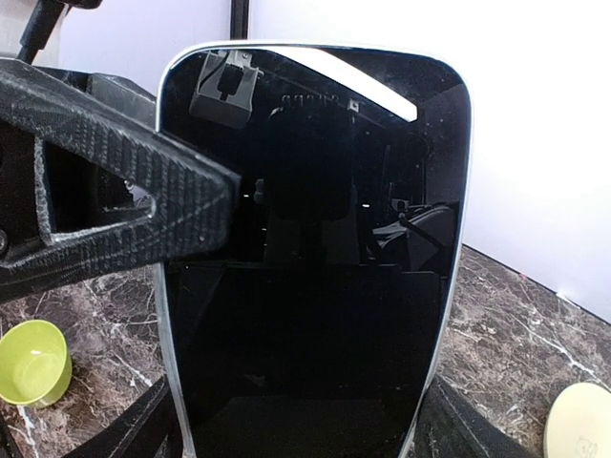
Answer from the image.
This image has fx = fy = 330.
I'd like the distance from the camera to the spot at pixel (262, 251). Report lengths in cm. 7.1 cm
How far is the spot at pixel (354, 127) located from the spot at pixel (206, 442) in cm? 9.5 cm
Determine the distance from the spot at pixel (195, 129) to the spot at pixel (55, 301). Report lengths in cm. 47.5 cm
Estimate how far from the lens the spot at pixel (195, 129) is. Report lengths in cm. 6.7 cm
